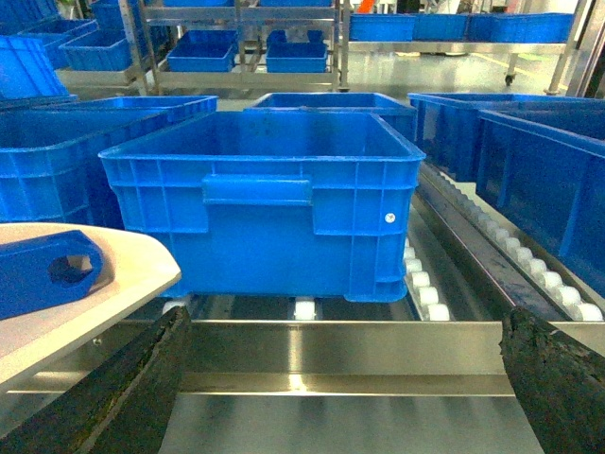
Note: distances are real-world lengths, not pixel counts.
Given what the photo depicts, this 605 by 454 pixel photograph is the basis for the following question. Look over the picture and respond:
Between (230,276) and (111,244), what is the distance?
0.14 m

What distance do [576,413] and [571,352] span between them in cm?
1.2

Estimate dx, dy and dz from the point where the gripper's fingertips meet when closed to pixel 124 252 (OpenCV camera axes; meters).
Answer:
(-0.150, -0.010, 0.189)

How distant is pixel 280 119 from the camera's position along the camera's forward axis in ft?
2.46

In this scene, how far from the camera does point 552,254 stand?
1.756ft

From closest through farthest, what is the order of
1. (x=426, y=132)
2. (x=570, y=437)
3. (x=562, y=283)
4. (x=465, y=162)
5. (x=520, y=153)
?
(x=570, y=437) < (x=562, y=283) < (x=520, y=153) < (x=465, y=162) < (x=426, y=132)

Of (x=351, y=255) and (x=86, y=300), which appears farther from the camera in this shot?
(x=351, y=255)

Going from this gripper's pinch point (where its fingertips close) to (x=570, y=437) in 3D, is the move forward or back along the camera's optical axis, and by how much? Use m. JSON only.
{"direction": "back", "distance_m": 0.025}

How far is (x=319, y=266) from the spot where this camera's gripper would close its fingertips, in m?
0.30

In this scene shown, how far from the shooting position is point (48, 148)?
0.39 metres

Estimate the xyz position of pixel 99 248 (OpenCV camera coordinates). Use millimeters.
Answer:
(-159, 10, 289)

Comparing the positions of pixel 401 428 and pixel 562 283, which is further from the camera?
pixel 401 428

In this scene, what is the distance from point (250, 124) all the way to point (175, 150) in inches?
10.21

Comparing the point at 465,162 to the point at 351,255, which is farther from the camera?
the point at 465,162

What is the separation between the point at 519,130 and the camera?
60.5 cm

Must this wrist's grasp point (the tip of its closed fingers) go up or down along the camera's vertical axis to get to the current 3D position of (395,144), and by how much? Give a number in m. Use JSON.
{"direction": "up", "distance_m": 0.133}

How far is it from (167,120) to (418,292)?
59.2 cm

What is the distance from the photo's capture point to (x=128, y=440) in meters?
0.07

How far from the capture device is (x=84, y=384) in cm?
7.0

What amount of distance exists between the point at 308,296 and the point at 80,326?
0.25 metres

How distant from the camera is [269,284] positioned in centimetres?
41.7

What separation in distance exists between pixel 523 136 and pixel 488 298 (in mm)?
311

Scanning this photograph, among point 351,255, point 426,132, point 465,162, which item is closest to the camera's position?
point 351,255

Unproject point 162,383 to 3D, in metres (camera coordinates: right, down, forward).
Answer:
(-0.032, 0.033, 0.083)

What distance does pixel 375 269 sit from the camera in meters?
0.40

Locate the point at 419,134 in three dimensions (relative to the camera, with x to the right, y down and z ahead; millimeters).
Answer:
(318, -286, 1069)

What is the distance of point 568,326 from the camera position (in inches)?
14.32
